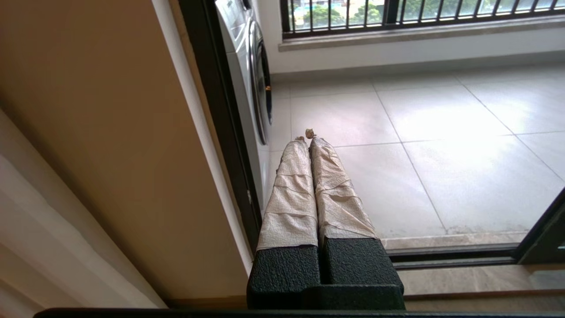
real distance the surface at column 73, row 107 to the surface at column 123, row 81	11.2 cm
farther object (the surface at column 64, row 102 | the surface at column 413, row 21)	the surface at column 413, row 21
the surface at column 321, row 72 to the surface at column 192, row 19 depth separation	176.1 cm
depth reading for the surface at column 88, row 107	47.2 cm
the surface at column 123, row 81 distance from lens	44.1 cm
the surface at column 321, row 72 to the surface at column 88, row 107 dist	195.4 cm
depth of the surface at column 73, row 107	47.2 cm
